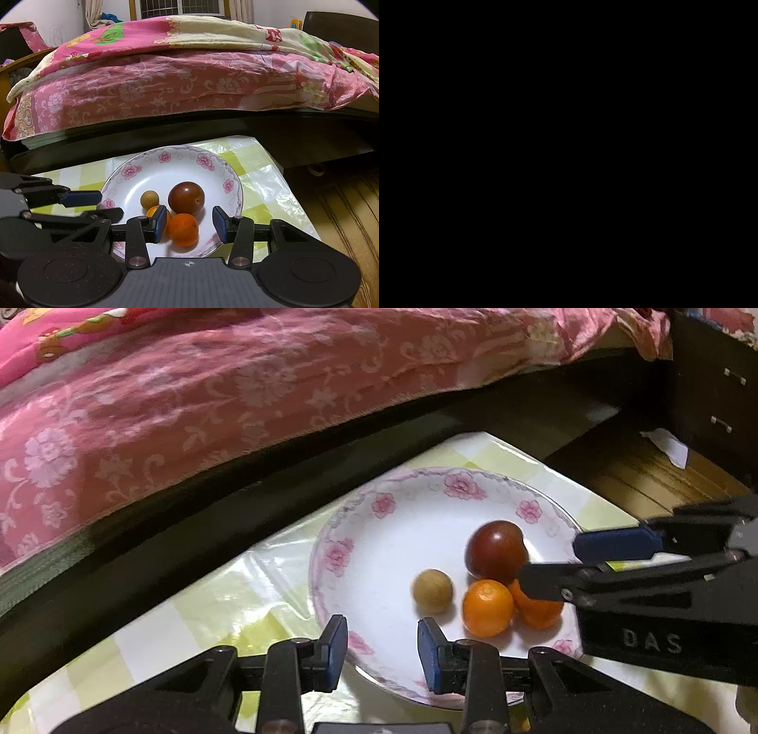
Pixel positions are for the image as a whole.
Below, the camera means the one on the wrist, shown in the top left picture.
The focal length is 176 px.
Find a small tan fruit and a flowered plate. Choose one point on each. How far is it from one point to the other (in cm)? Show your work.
Small tan fruit: at (150, 199), depth ≈ 20.8 cm
Flowered plate: at (133, 171), depth ≈ 25.9 cm
Difference across the image ≈ 5.2 cm
Depth difference = 25.9 - 20.8 = 5.1 cm
Distance = sqrt(difference across the image^2 + depth difference^2) = sqrt(5.2^2 + 5.1^2) = 7.3 cm
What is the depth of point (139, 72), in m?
0.254
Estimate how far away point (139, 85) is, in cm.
26.0
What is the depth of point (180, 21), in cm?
26.9
